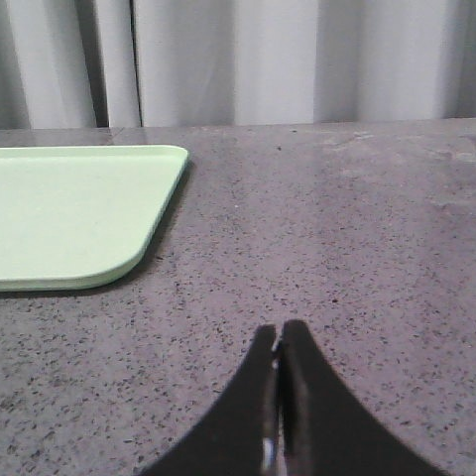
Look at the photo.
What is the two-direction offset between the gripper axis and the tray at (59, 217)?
17.6 cm to the left and 5.7 cm down

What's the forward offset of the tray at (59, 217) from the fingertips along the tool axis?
about 26.3 cm

